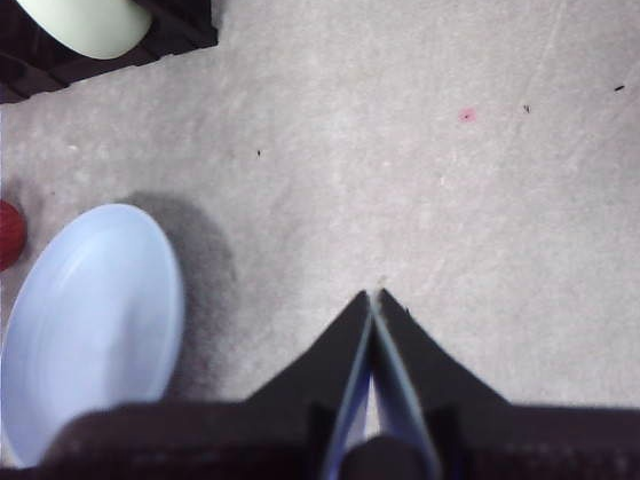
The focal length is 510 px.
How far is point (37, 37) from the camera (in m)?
0.444
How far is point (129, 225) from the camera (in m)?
0.414
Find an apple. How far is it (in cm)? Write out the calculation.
Position in the image: (9, 233)
Edge pixels: (13, 206), (13, 265)
Span in pixels = 265 - 206 = 59 px
Real span: about 5.2 cm
Distance from the camera = focal length * real span / span in pixels = 510 * 5.2 / 59 = 44.9 cm
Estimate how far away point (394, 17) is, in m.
0.364
